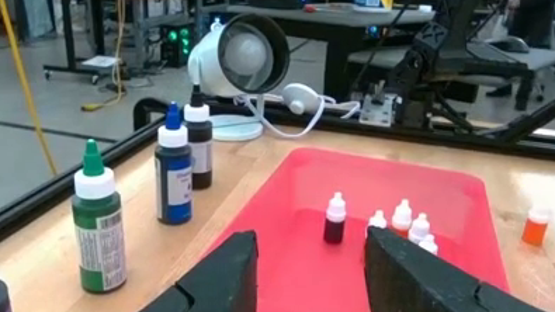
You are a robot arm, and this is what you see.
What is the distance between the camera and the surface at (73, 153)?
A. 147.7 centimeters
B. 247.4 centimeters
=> B
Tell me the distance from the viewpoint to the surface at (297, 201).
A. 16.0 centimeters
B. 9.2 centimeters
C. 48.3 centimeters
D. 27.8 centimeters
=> C
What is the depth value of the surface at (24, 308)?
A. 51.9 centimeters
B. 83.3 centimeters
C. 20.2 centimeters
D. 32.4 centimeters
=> D
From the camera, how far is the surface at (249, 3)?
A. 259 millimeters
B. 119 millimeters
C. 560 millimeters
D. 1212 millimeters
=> D
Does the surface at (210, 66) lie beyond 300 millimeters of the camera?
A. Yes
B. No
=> A
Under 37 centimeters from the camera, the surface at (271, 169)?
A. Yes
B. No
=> B
